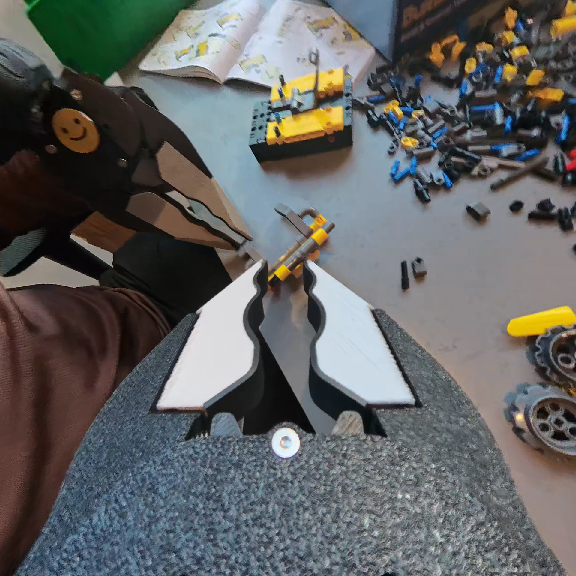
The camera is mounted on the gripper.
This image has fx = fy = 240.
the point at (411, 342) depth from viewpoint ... 8.2 centimetres.
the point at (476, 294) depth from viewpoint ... 18.0 centimetres.
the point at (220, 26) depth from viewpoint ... 32.9 centimetres.
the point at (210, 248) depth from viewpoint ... 42.4 centimetres.
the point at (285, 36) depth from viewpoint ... 30.3 centimetres.
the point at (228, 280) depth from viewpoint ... 42.9 centimetres.
